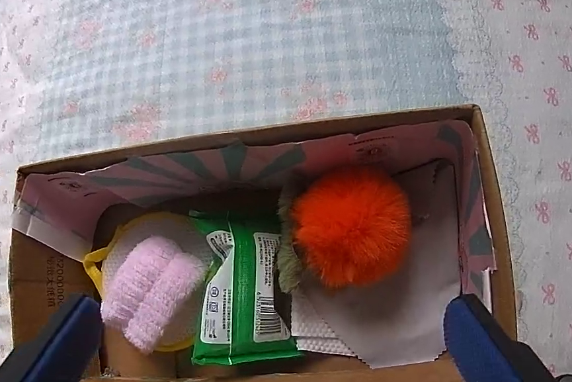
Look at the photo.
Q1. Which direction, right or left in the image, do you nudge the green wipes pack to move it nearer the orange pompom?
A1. Right.

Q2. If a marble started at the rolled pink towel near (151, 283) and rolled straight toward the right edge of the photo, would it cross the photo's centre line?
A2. Yes.

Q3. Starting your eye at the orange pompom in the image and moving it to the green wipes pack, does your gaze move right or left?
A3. Left.

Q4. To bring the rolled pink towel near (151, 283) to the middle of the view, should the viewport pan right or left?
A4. Left.

